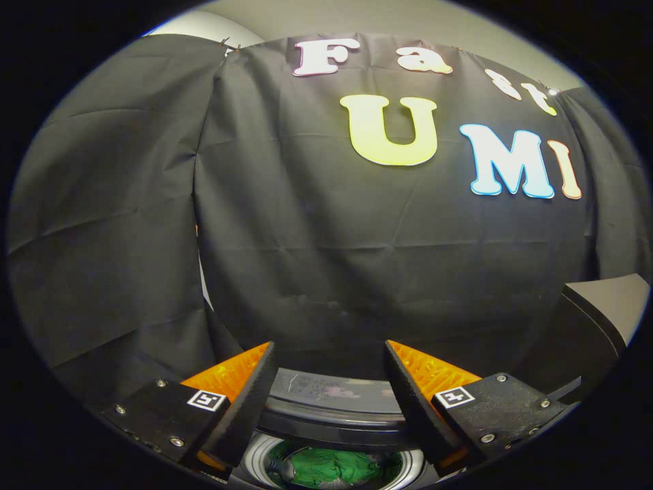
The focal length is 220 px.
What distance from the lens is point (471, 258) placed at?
1.984 feet

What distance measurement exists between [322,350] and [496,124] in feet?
3.71

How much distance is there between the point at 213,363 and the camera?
1.870 feet

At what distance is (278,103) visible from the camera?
0.59m

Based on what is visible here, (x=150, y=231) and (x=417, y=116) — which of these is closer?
(x=150, y=231)

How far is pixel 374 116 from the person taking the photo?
60.3 centimetres

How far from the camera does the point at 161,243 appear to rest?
48.7cm

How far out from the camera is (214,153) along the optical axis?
574mm

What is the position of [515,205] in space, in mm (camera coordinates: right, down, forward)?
(639, -166, 545)

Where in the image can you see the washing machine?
[327, 401]

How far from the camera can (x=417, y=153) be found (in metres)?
0.60

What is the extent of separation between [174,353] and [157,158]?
0.66 meters

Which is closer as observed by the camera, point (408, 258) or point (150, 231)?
point (150, 231)

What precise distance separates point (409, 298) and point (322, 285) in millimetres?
274

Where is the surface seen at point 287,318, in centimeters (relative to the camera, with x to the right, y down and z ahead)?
(-12.4, 26.0, 65.4)

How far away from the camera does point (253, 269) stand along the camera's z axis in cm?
62.6

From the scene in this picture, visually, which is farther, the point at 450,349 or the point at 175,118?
the point at 450,349

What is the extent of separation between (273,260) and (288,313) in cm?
19.4
